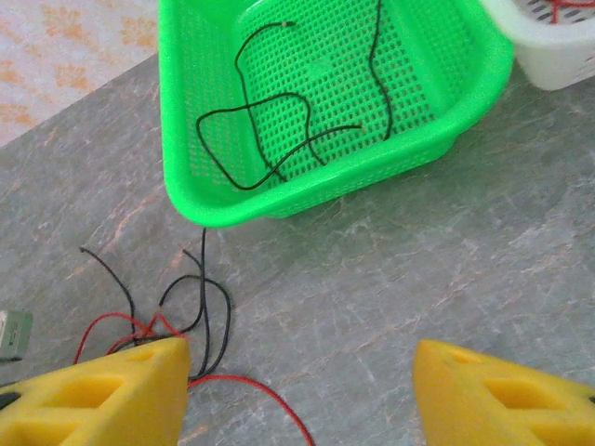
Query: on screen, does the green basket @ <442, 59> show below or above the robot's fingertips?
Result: Above.
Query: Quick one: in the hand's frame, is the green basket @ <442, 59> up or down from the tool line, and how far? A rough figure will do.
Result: 6 cm up.
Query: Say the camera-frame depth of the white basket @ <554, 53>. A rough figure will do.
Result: 20 cm.
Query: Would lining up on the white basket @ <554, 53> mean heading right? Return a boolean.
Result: True
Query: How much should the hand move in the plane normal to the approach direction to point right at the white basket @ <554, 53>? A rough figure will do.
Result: 14 cm right / 7 cm up.
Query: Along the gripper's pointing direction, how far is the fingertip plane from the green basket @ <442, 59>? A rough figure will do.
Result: 26 cm.
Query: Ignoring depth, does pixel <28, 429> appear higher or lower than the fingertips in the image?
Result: Lower.
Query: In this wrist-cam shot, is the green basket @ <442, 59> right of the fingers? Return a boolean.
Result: True
